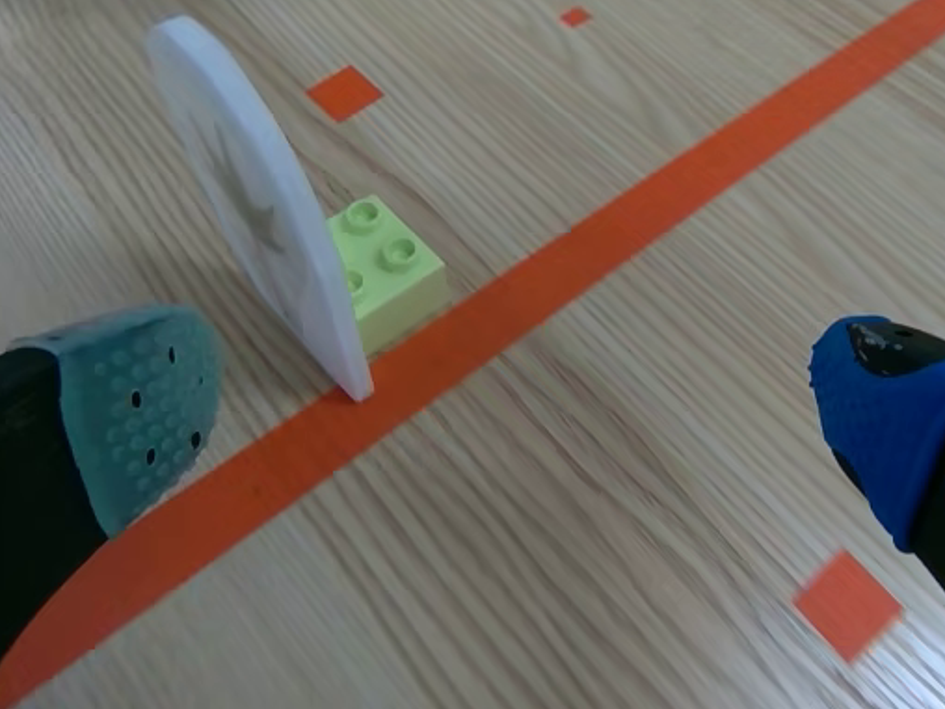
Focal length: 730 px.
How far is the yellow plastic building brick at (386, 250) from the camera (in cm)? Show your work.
Physical span ≈ 3.8 cm
Opposite edges: (371, 196), (410, 330)
Apparent span = sqrt((410 - 371)^2 + (330 - 196)^2) = 140 px
Depth = focal length * physical span / apparent span = 730 * 3.8 / 140 = 19.8 cm
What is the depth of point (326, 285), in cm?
14.7
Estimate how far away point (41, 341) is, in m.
0.084
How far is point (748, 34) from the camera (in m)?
0.272
